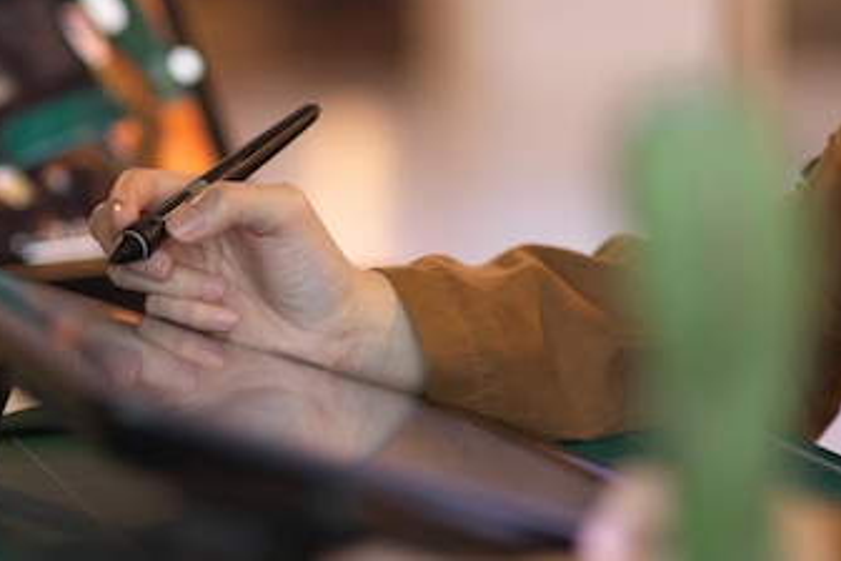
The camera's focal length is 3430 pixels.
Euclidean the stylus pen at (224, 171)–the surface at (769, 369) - 2.6 feet
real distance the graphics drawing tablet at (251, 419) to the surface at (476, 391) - 1.4 feet
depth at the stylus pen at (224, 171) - 6.0 feet
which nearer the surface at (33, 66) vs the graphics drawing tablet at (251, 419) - the graphics drawing tablet at (251, 419)
